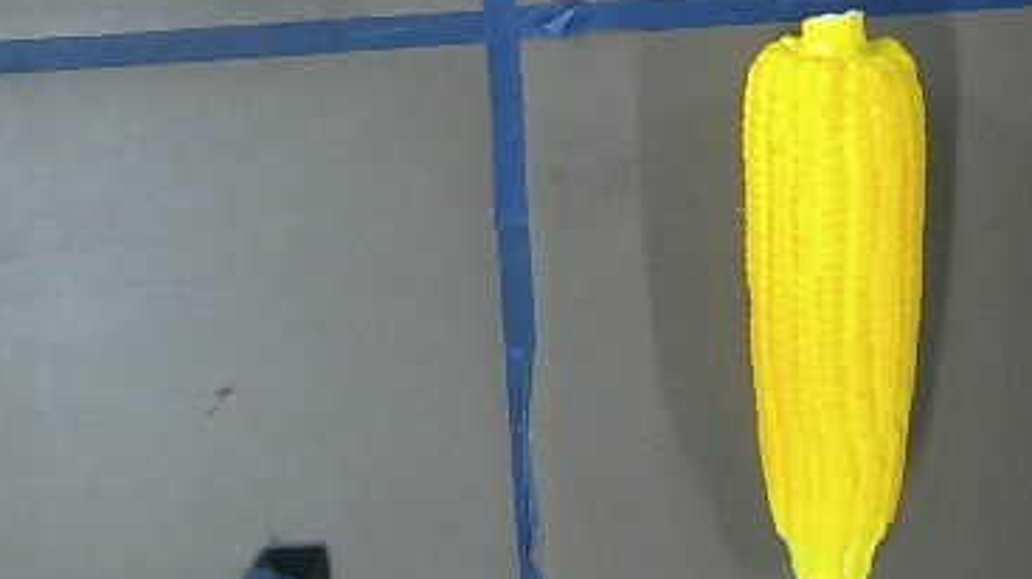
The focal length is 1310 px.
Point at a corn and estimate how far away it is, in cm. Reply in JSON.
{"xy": [833, 102], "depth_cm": 34.9}
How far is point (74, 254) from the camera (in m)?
0.393
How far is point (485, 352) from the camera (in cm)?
40.4
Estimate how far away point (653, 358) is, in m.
0.406
